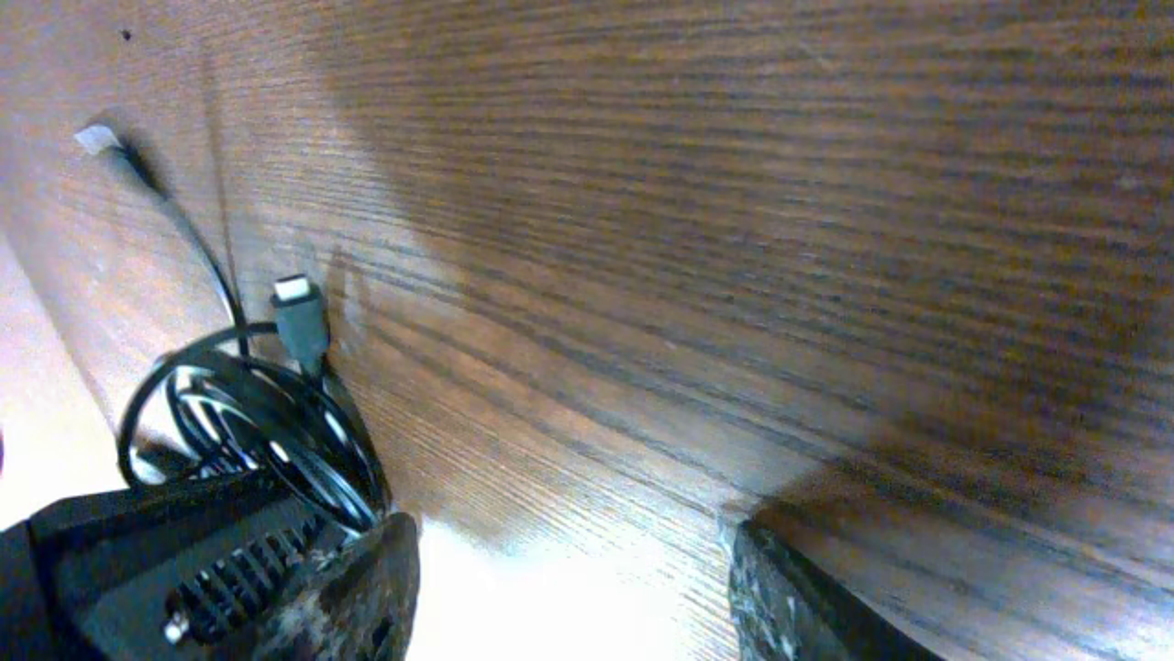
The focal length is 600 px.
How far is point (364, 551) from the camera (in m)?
0.077
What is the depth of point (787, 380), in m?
0.080
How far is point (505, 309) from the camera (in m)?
0.114
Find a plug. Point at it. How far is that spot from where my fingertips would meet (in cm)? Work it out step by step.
Where the fingertips would meet: pixel (580, 547), depth: about 9.5 cm
Plug: pixel (299, 305), depth: about 16.4 cm
Ahead = object depth - fingertip depth = 16.4 - 9.5 = 6.9 cm
Right of the fingertips: about -7.8 cm
Down from the fingertips: about -4.1 cm
Straight-line distance = sqrt(ahead^2 + right^2 + down^2) = sqrt(6.9^2 + (-7.8)^2 + (-4.1)^2) = 11.2 cm
